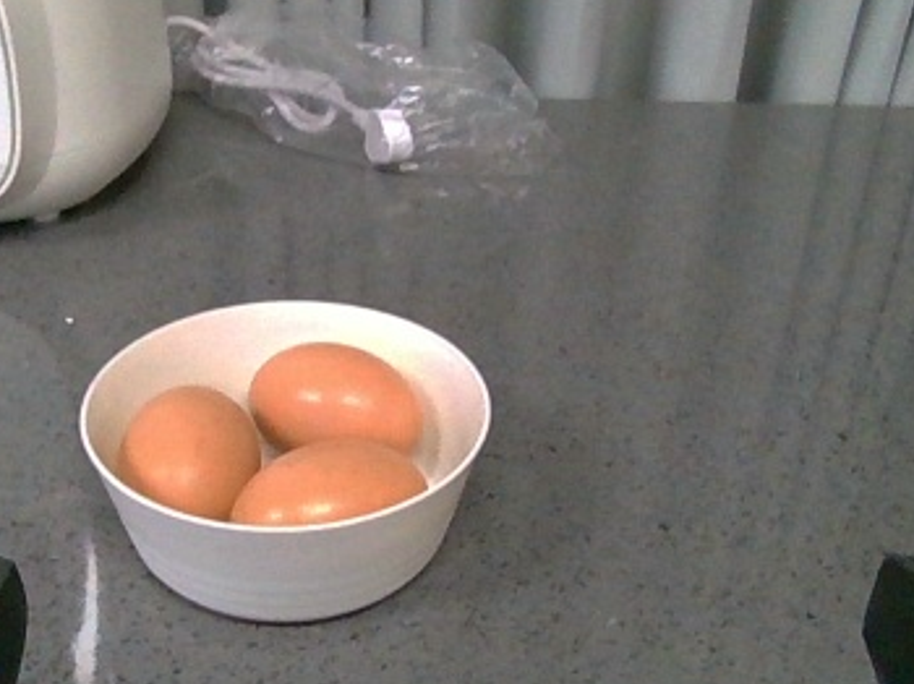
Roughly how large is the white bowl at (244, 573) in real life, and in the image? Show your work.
Physical span ≈ 10.9 cm
Opposite edges: (92, 460), (471, 460)
Span in pixels = 471 − 92 = 379 px
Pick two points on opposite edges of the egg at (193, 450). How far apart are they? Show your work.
Physical span ≈ 4.0 cm
Opposite edges: (131, 419), (248, 477)
Span in pixels = √((248 − 131)² + (477 − 419)²) = 131 px
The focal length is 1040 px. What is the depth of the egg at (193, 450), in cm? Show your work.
Distance = focal length × physical span / span in pixels = 1040 × 4.0 / 131 = 31.8 cm
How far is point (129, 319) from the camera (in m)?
0.45
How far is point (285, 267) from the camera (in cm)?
49.2
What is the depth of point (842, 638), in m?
0.29
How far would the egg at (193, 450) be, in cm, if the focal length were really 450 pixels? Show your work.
Distance = focal length × physical span / span in pixels = 450 × 4.0 / 131 = 13.7 cm
